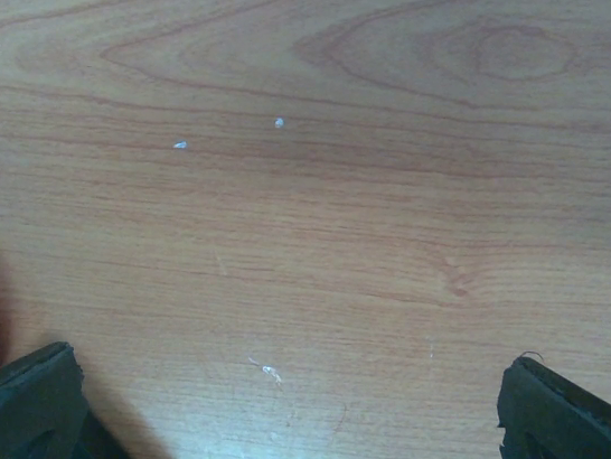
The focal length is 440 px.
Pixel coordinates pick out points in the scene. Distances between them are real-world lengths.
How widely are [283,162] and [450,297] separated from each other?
0.070m

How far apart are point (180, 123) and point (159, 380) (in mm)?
91

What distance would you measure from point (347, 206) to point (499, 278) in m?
0.053

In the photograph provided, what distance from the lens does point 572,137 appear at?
0.136 meters

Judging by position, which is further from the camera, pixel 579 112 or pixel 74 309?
pixel 74 309

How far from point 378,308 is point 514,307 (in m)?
0.042

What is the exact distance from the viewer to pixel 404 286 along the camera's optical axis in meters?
0.144

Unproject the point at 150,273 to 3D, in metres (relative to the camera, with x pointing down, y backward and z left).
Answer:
(0.016, -0.154, 0.055)

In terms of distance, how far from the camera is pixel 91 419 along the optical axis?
0.156m

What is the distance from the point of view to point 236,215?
14.9 centimetres

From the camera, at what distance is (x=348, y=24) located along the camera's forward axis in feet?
0.465

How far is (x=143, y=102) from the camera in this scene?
15.1 centimetres

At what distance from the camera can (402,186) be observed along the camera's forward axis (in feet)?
0.467

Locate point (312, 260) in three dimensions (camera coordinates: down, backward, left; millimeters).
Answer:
(10, -147, -2)

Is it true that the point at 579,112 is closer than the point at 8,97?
Yes

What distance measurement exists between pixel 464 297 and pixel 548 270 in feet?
0.087

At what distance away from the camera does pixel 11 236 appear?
160 mm

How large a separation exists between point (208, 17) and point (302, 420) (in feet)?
0.464

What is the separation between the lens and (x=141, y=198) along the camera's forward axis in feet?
0.503

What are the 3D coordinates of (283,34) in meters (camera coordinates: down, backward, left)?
(-0.065, -0.145, 0.007)
